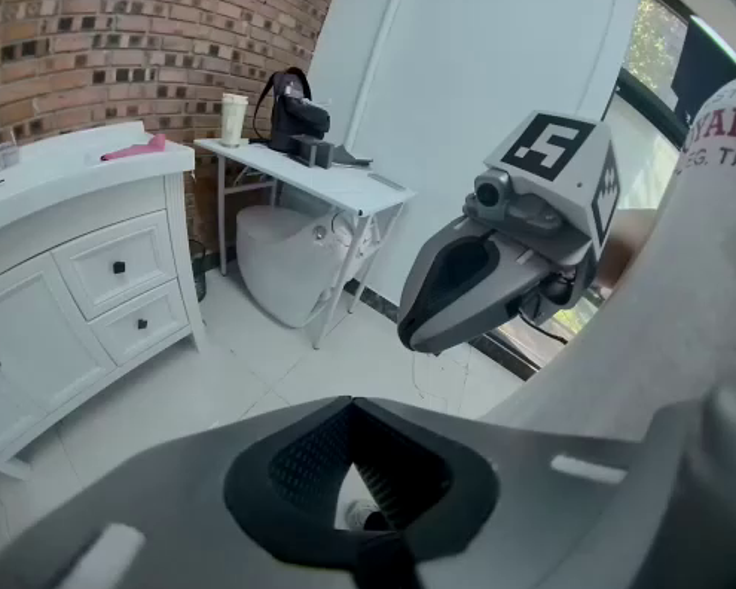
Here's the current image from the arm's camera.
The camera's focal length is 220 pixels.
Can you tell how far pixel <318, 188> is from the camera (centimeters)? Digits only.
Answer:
59.4
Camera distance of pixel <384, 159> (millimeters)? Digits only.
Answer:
1076
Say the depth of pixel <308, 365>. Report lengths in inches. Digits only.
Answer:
40.8
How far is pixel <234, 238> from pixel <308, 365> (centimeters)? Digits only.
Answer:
92.9
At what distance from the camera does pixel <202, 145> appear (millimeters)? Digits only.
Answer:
640
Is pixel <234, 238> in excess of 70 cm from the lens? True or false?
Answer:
True.
